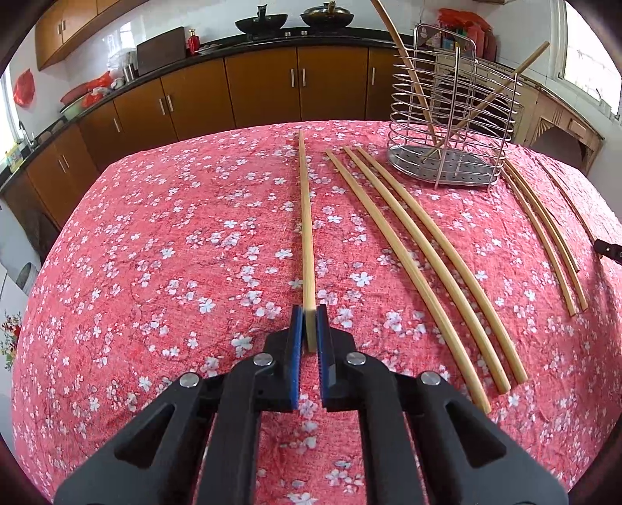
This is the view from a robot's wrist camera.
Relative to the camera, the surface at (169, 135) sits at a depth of 110cm.
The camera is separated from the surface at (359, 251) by 15cm.
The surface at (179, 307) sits 13cm from the camera.
